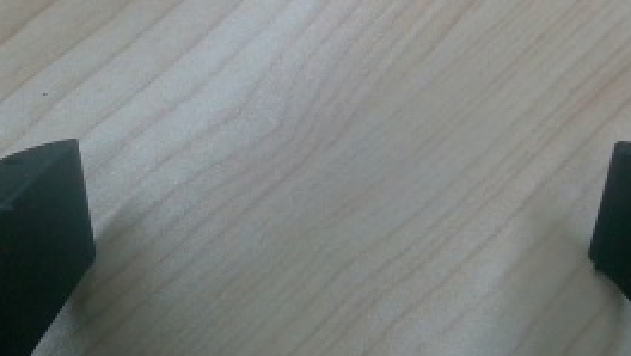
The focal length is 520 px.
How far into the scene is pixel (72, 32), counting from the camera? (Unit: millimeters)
Approximately 124 millimetres.
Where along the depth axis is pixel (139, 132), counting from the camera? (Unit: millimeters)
Approximately 116 millimetres.
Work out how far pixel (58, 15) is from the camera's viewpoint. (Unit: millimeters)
Approximately 125 millimetres.
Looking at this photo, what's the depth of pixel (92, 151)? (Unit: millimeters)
Approximately 115 millimetres.
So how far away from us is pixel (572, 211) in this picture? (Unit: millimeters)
Approximately 116 millimetres.
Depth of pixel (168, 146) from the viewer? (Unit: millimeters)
Approximately 116 millimetres.
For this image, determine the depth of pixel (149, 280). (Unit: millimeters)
Approximately 107 millimetres.
